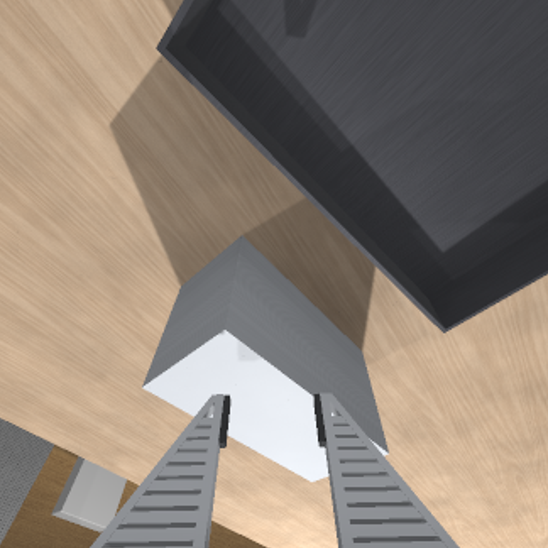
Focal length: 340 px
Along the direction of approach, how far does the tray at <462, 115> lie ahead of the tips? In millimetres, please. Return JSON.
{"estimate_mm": 91}
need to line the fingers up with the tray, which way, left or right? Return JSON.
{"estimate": "right"}
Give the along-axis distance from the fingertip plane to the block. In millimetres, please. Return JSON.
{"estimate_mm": 17}
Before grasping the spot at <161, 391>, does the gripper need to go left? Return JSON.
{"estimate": true}
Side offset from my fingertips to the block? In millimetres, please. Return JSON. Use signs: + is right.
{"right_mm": -4}
